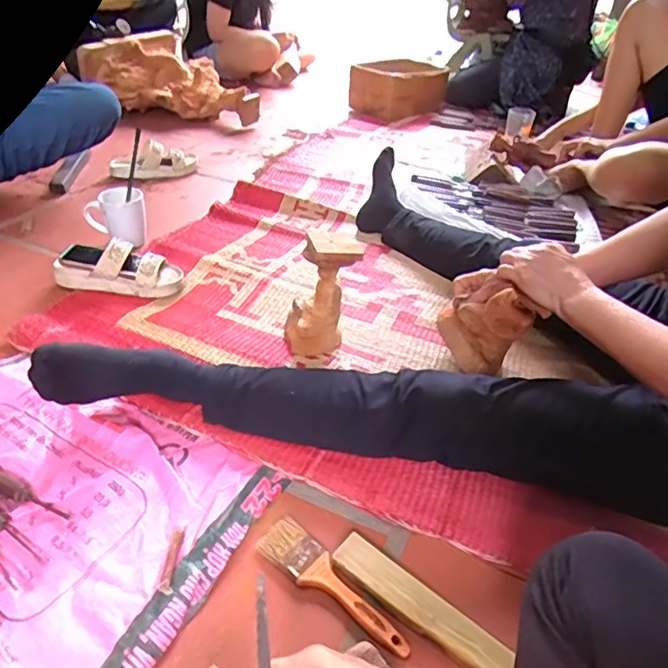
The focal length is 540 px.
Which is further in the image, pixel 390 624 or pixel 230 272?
pixel 230 272

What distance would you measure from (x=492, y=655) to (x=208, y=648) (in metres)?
0.257

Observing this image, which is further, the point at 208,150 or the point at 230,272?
the point at 208,150

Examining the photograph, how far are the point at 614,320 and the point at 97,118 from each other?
3.659ft

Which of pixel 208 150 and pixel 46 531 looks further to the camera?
pixel 208 150

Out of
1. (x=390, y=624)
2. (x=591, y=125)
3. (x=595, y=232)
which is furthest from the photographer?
(x=591, y=125)

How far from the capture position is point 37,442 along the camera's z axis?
66.9 cm

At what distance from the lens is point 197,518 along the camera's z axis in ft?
1.953

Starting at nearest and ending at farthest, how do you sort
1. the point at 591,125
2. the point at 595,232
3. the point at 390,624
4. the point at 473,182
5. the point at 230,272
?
the point at 390,624
the point at 230,272
the point at 595,232
the point at 473,182
the point at 591,125

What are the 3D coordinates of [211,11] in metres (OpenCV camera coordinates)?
(-0.472, -1.249, 2.099)

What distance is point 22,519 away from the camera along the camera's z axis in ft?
1.916

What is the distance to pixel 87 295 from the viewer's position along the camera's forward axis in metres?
0.941

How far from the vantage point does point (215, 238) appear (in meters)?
1.151

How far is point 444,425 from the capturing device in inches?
24.88

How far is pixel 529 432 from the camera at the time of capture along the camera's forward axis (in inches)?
24.14

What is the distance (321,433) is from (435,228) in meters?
0.571

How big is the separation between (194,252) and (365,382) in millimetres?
565

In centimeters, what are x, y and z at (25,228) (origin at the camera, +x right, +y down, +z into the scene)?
(-66.2, -22.7, 116.2)

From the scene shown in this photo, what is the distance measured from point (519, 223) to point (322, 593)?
981 mm

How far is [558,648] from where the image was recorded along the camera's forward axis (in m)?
0.398

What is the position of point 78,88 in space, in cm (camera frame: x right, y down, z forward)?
(-53.9, -51.7, 114.4)

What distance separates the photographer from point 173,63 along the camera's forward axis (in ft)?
5.740

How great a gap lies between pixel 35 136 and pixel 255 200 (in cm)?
47.5
